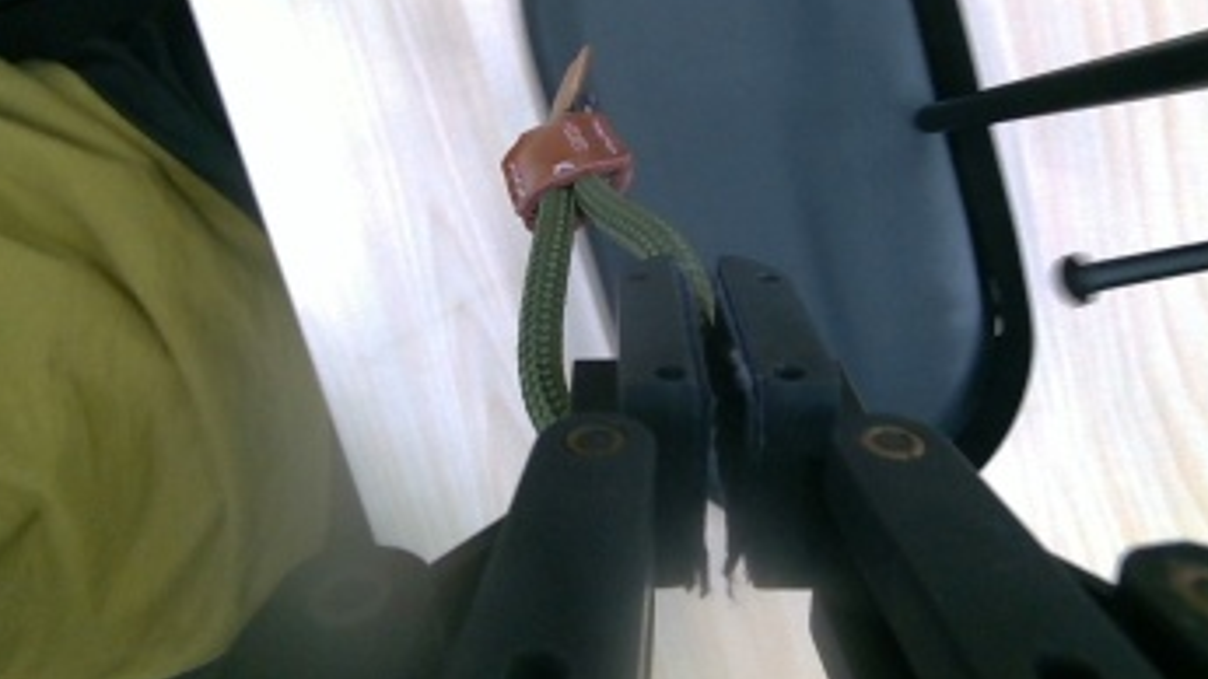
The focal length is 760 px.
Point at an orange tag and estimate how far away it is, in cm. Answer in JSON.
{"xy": [572, 148], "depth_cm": 15.8}
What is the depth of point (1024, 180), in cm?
30.9
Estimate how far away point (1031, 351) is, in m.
0.286
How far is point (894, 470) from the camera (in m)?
0.067
